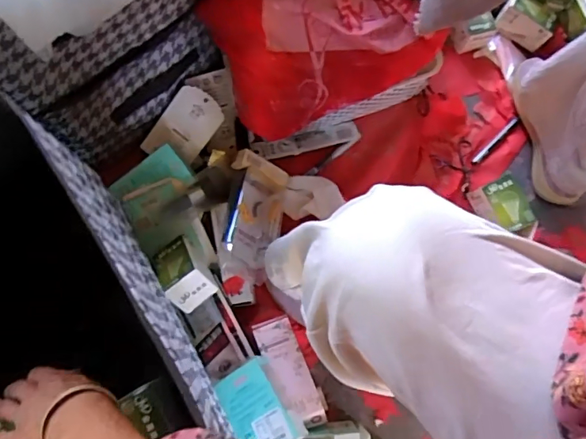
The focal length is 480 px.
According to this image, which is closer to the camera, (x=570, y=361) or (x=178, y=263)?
(x=570, y=361)

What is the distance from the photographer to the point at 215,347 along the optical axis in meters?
0.63

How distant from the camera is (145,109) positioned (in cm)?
68.2

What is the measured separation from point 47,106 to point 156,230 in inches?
7.90

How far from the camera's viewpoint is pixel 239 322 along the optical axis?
64.8 centimetres

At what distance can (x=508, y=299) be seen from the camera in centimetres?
24.3

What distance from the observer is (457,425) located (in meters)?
0.25

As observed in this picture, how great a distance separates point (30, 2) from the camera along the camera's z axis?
0.41 m

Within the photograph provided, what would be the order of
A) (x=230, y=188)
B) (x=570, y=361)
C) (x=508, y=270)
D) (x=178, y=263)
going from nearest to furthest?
(x=570, y=361), (x=508, y=270), (x=178, y=263), (x=230, y=188)

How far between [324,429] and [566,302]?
0.45 m

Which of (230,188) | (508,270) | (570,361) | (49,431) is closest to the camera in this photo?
(570,361)

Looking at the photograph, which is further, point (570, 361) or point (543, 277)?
point (543, 277)

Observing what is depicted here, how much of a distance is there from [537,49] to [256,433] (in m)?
0.73

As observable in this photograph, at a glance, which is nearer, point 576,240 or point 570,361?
point 570,361

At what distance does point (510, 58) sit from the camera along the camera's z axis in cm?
80.1

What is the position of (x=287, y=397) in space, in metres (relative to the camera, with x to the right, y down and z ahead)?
(-0.007, 0.230, 0.611)

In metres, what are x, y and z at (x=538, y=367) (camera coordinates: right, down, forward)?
(0.121, 0.073, 0.233)

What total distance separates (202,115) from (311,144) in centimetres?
17.2

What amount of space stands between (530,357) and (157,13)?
0.53 meters

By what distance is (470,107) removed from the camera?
77.9cm

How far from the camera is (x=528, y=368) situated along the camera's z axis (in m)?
0.23

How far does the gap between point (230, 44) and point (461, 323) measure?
1.518 ft

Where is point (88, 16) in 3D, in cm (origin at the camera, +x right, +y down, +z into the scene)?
(-18.9, -18.8, 44.0)
